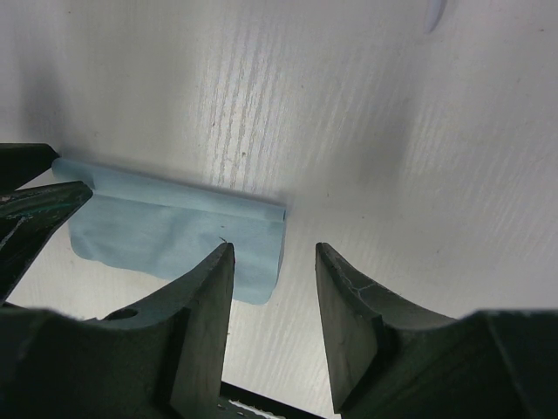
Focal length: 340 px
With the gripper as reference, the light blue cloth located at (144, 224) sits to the left.
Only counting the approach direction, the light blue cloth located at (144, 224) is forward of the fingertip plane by 0.039 m.
